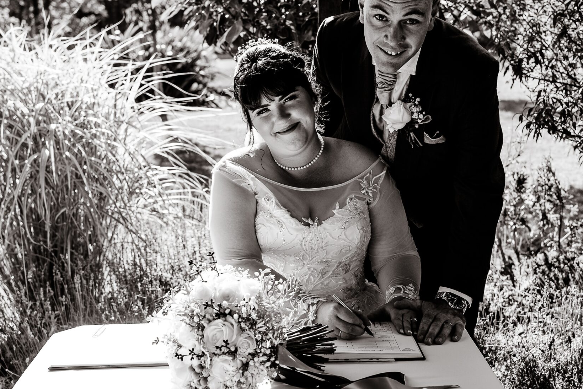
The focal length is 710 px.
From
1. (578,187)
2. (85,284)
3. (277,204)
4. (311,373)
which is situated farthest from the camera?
(578,187)

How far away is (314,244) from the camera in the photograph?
267 cm

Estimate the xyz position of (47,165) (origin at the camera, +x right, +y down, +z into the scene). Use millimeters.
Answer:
(-1316, -154, 3856)

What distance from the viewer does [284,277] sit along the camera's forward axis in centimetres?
267

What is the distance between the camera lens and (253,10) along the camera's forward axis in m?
4.33

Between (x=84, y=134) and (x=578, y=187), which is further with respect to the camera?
(x=578, y=187)

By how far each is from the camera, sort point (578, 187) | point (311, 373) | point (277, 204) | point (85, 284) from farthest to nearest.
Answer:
1. point (578, 187)
2. point (85, 284)
3. point (277, 204)
4. point (311, 373)

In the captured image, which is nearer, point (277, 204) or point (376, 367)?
point (376, 367)

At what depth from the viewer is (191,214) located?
15.5ft

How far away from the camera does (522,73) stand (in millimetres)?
3905

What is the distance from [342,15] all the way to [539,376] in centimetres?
179

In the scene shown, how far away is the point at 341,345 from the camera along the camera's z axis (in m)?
1.98

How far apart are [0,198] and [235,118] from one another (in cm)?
724

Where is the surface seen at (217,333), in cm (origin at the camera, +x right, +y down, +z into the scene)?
(-17, 32, 162)

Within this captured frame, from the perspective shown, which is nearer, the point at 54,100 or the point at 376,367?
the point at 376,367

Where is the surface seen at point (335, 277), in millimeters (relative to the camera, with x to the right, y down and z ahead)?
(170, 323, 2733)

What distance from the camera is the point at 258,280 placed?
181 centimetres

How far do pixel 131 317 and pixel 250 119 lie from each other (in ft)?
5.37

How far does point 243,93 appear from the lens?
2.48 metres

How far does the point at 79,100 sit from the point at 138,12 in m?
6.23

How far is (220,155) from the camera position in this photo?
902 cm

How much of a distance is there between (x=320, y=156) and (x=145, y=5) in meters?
7.78

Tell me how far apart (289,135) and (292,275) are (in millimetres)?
543
